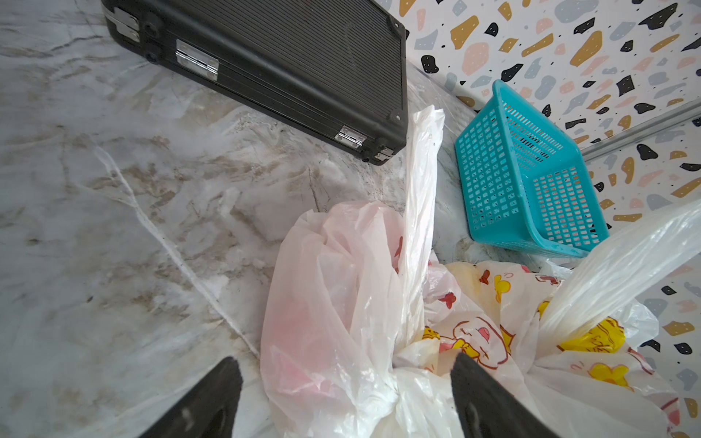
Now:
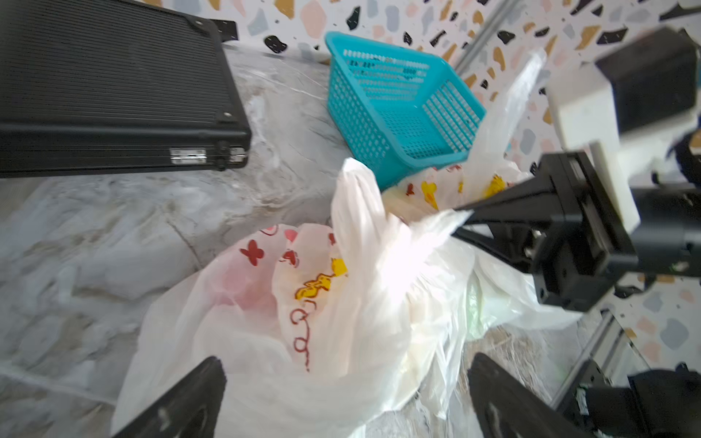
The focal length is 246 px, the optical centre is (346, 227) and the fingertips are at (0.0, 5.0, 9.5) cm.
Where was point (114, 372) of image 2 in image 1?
[238, 297]
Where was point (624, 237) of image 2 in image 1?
out of view
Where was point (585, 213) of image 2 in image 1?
out of view
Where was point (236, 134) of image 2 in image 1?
[398, 139]
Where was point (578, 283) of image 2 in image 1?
out of view
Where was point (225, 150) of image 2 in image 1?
[381, 147]
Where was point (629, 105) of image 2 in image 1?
out of view
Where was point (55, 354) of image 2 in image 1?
[206, 257]
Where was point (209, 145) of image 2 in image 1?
[371, 136]
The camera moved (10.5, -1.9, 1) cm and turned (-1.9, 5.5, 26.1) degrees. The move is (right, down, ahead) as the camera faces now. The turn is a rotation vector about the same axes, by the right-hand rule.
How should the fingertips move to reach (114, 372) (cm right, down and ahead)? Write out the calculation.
In image 1: (238, 297)
Lens distortion: small
Corrected for the turn = (238, 297) rotated by (1.9, -5.5, -26.1) degrees = (253, 338)
Disparity in x = 253 - 114 = 139 px
Pixels from centre = 253 - 346 = -93 px
Depth = (focal length × move right - pixels from centre × move ahead) / disparity = (246 × 10.5 - (-93) × 1) / 139 = (2583 - (-93)) / 139 = 2676 / 139 = 19.3 cm
Right of the camera ≈ -18.3 cm
Down from the camera ≈ 10.7 cm
From the fingertips = (right, down, depth) - fingertips = (-18.3, 10.7, 19.3) - (0.0, 5.0, 9.5) = (-18.3, 5.7, 9.8) cm
Between the fingers? no
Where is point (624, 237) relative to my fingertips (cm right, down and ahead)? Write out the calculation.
In image 1: out of view, so can't triangulate
Estimated depth ≈ 14.1 cm
Right of the camera = (x - centre x) × depth / focal length = (624 - 346) × 14.1 / 246 = 15.9 cm
Down from the camera = (y - centre y) × depth / focal length = (237 - 227) × 14.1 / 246 = 0.6 cm
From the fingertips = (right, down, depth) - fingertips = (15.9, 0.6, 14.1) - (0.0, 5.0, 9.5) = (15.9, -4.4, 4.6) cm
Between the fingers? no
